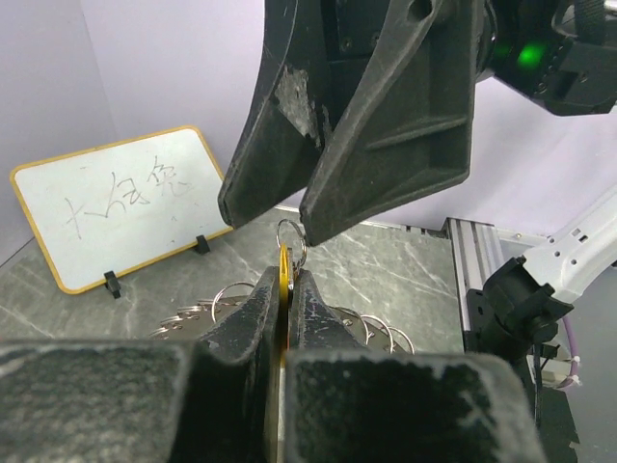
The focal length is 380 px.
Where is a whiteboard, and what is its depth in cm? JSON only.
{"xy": [120, 206], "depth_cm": 59.6}
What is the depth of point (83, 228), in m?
0.563
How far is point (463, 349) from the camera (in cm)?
53.7
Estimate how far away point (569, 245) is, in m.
0.413
